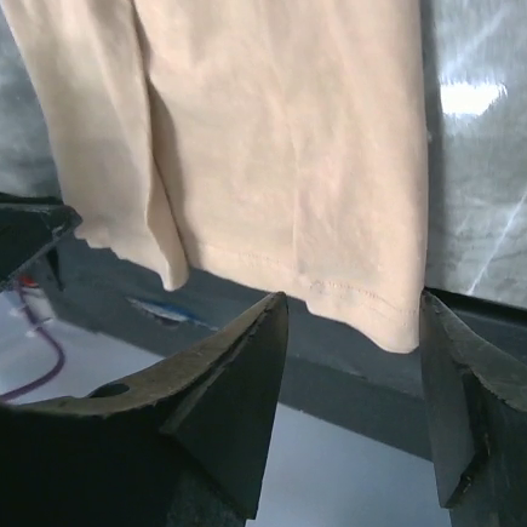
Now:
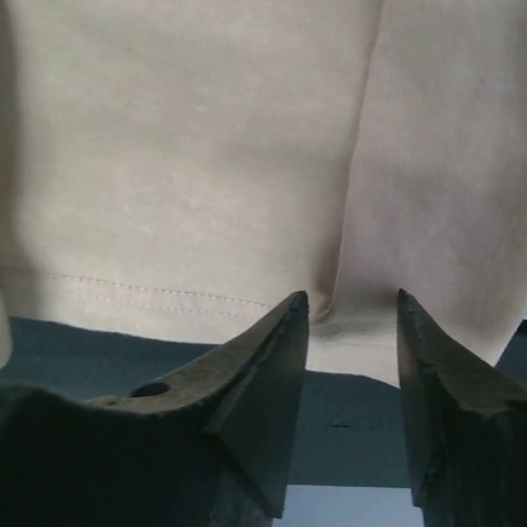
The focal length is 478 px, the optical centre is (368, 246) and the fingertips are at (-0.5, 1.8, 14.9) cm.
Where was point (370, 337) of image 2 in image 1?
[350, 293]
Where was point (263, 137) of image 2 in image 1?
[260, 158]
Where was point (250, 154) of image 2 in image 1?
[258, 168]
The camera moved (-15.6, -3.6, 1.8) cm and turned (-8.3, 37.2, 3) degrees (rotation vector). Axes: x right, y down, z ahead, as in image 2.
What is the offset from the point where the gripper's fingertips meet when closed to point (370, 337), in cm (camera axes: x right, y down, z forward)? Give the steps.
In image 1: (350, 293)
Lens distortion: small
With the camera's turn undone = (350, 293) rotated by (8.3, -37.2, -3) degrees = (-22, 235)
Parallax in x = -22 - 370 = -392 px
Pixels from centre = -22 - 368 = -390 px
Depth = (focal length * move right - pixels from centre * move ahead) / parallax = (478 * (-15.6) - (-390) * 1.8) / (-392) = (-7456.8 - (-702)) / (-392) = -6754.8 / (-392) = 17.2 cm
Right of the camera = (x - centre x) * depth / focal length = (370 - 368) * 17.2 / 478 = 0.1 cm
Down from the camera = (y - centre y) * depth / focal length = (337 - 246) * 17.2 / 478 = 3.3 cm
Offset = (right, down, depth) - fingertips = (0.1, 3.3, 17.2) - (-0.5, 1.8, 14.9) = (0.6, 1.5, 2.3) cm
Between the fingers? no
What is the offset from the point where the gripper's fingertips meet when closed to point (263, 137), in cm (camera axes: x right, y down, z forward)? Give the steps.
In image 1: (260, 158)
Lens distortion: small
With the camera's turn undone = (260, 158) rotated by (8.3, -37.2, -3) degrees = (-234, 32)
Parallax in x = -234 - 263 = -497 px
Pixels from centre = -234 - 368 = -602 px
Depth = (focal length * move right - pixels from centre * move ahead) / parallax = (478 * (-15.6) - (-602) * 1.8) / (-497) = (-7456.8 - (-1083.6)) / (-497) = -6373.2 / (-497) = 12.8 cm
Right of the camera = (x - centre x) * depth / focal length = (263 - 368) * 12.8 / 478 = -2.8 cm
Down from the camera = (y - centre y) * depth / focal length = (137 - 246) * 12.8 / 478 = -2.9 cm
Offset = (right, down, depth) - fingertips = (-2.8, -2.9, 12.8) - (-0.5, 1.8, 14.9) = (-2.3, -4.7, -2.1) cm
Between the fingers? no
